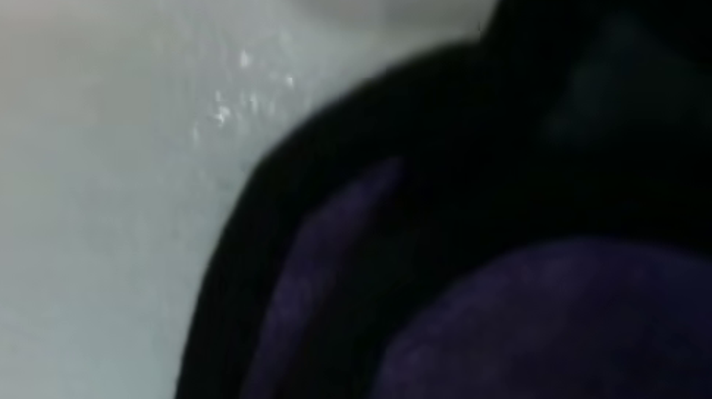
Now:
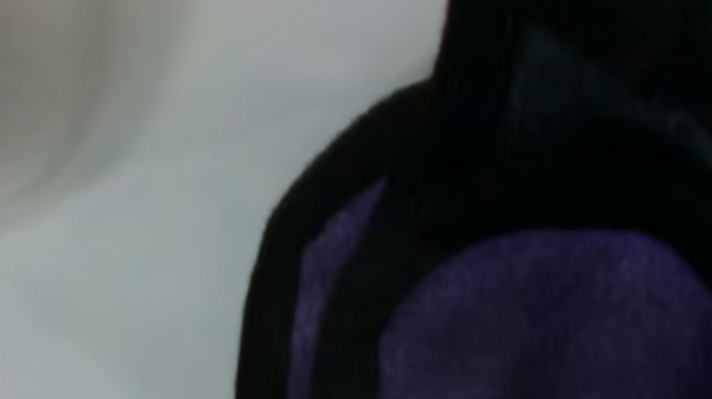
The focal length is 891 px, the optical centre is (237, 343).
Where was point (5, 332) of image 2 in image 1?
out of view
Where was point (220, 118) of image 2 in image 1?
out of view
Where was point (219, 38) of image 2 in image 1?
out of view
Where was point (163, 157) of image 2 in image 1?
out of view
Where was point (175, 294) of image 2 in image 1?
out of view
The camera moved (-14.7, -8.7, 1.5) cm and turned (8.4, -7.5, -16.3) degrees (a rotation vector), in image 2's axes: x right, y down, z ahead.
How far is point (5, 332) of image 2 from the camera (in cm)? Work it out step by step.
Match in image 1: out of view, so can't triangulate
Depth by eye ≈ 14.6 cm
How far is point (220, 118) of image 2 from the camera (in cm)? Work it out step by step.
Match in image 1: out of view, so can't triangulate
Depth by eye ≈ 13.1 cm
